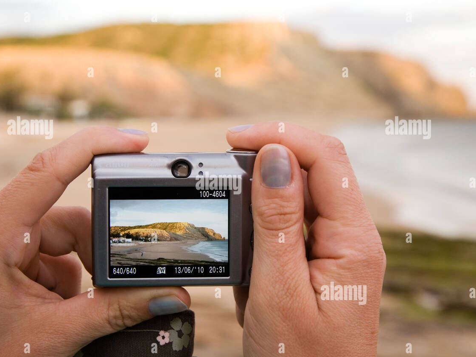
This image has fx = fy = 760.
Operator: Give your best guess for how wide the camera lcd screen is. (in inches)
Robot: 2.0
Operator: Estimate the distance between the camera and the camera lcd screen. (in inches)
Robot: 12.7
Operator: Depth reading at the silver digital camera? (in inches)
Robot: 12.7
